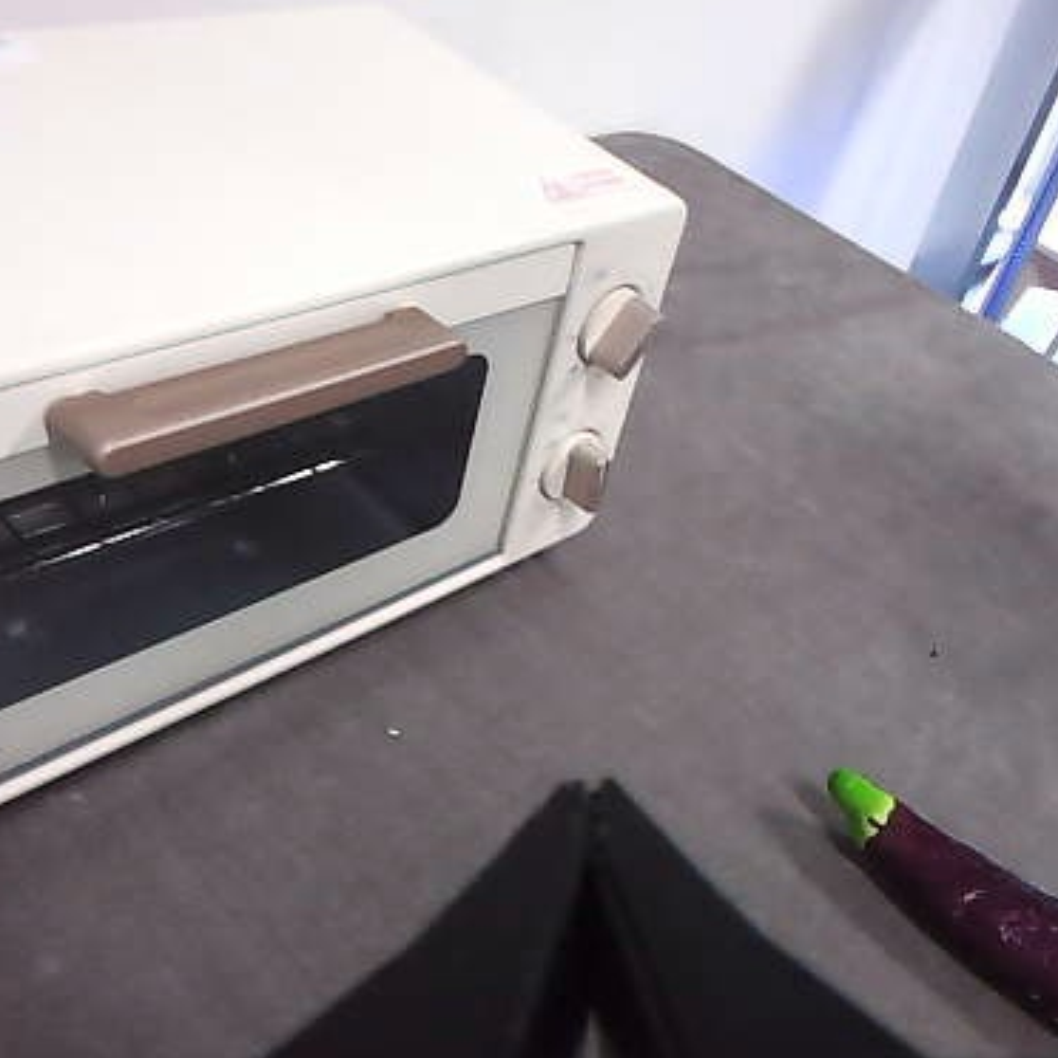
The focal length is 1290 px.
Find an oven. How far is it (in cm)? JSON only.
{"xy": [169, 393], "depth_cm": 37.5}
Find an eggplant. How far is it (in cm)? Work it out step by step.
Location: (1025, 922)
Edge pixels: (981, 979), (1035, 889)
Apparent span = sqrt((1035 - 981)^2 + (979 - 889)^2) = 105 px
Physical span ≈ 4.2 cm
Depth = focal length * physical span / apparent span = 1290 * 4.2 / 105 = 51.6 cm
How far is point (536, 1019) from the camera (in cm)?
9.0
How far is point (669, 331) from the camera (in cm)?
86.7
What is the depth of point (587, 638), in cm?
62.0
